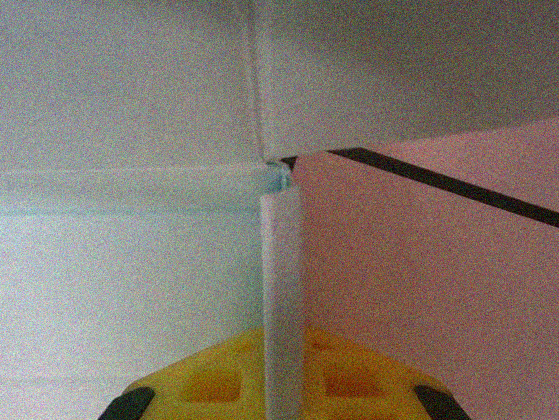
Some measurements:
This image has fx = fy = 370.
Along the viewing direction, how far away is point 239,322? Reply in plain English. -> About 96 mm.
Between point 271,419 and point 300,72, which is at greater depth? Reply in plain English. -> My answer is point 300,72.
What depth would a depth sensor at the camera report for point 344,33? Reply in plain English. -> Depth: 99 mm.
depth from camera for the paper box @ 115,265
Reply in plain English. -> About 95 mm.
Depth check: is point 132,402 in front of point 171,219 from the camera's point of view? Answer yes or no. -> yes
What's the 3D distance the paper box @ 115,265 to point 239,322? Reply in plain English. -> Best guess: 36 mm.
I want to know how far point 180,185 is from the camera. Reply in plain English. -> Roughly 95 mm.
